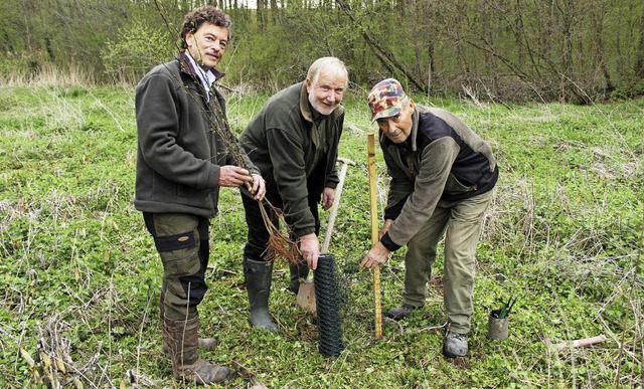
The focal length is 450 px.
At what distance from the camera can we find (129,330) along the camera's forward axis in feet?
10.1

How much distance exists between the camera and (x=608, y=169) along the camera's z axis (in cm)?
555

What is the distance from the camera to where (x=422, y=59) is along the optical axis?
47.1 feet

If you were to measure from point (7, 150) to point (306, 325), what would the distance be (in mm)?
6131

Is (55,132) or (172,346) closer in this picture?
(172,346)

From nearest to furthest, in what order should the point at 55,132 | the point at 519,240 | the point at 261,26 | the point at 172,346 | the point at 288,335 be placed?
1. the point at 172,346
2. the point at 288,335
3. the point at 519,240
4. the point at 55,132
5. the point at 261,26

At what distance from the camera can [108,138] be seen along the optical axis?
7.68m

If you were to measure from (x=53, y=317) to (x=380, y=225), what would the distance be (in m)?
2.97

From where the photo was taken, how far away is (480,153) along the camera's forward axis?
2.77 metres

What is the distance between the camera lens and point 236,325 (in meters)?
3.24

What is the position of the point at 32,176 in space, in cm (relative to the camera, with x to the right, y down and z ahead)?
(-359, -22, 560)

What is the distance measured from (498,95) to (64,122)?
425 inches

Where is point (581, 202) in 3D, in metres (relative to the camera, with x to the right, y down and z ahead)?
(2.61, 0.08, 4.55)

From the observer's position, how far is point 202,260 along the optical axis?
2717mm

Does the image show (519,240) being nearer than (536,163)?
Yes

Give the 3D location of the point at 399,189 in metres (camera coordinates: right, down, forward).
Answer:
(0.54, -0.04, 3.15)

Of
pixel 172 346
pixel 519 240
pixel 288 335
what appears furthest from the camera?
pixel 519 240

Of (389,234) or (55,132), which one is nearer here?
(389,234)

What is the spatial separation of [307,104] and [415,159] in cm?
73

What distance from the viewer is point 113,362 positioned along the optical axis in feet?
9.04

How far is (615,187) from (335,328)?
4052mm

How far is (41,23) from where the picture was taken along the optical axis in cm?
1712

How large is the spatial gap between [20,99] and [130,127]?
213 inches
